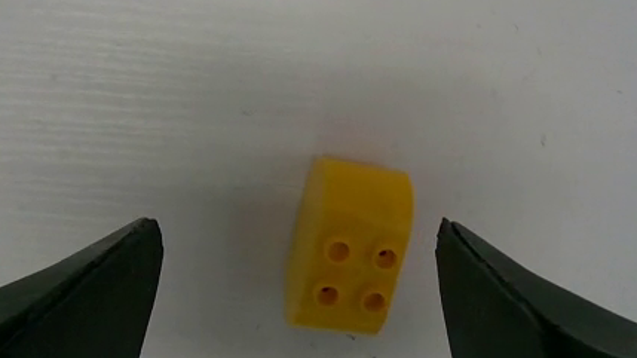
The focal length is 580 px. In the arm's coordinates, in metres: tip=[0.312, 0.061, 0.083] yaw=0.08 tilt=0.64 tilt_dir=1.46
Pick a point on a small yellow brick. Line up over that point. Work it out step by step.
Small yellow brick: pixel (357, 213)
Going straight down, the gripper lands at: (278, 164)
Offset right in the image ~ 0.022 m
Offset up in the image ~ -0.008 m
Image right, in the arm's axes = (cos(yaw), sin(yaw)) = (cos(0.08), sin(0.08)) = (0.997, 0.080)
Image up, in the arm's axes = (-sin(yaw), cos(yaw)) = (-0.080, 0.997)
Move = offset right * image right + offset up * image up = 0.022 * (0.997, 0.080) + (-0.008) * (-0.080, 0.997) = (0.023, -0.006) m
Target = tip + move = (0.312, 0.061) + (0.023, -0.006) = (0.335, 0.055) m
Distance to move = sqrt(0.023**2 + (-0.006)**2) = 0.024 m
Lined up before the move (within 0.02 m)? 0.024 >= 0.02, so no
